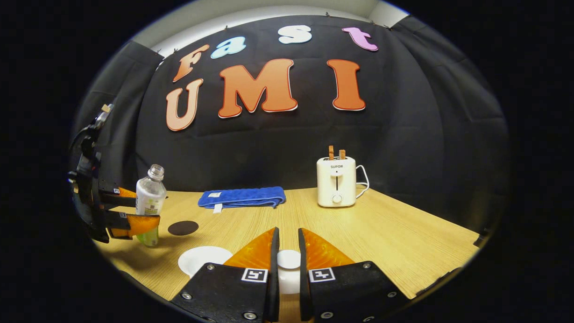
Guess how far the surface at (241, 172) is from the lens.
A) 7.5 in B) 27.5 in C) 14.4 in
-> B
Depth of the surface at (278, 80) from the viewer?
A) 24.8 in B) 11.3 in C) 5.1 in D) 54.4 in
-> A
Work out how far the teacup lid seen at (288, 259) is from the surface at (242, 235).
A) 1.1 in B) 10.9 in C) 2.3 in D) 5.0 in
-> B
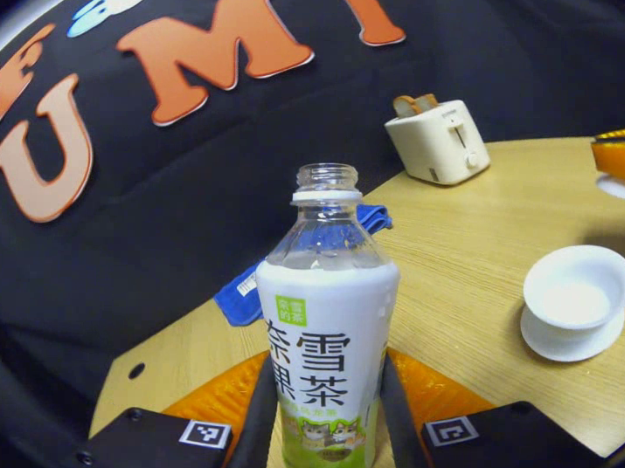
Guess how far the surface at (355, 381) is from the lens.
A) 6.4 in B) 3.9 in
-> B
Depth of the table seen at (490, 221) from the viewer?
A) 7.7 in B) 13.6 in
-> B
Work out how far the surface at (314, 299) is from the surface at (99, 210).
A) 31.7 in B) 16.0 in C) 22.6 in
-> C
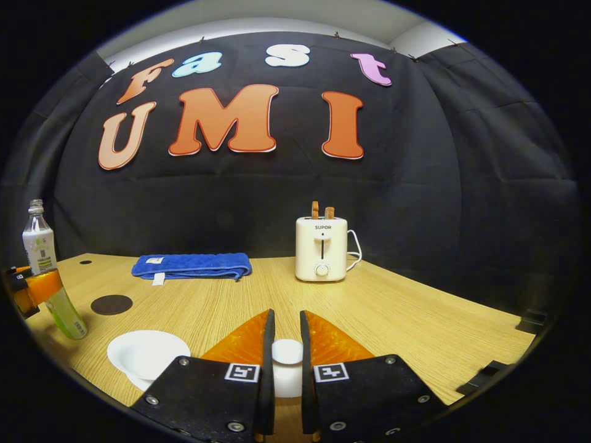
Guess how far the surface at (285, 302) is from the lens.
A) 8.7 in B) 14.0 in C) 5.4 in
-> B
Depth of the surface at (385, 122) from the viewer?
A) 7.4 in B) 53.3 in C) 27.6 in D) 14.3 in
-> C
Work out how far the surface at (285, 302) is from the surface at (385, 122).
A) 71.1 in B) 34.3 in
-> B
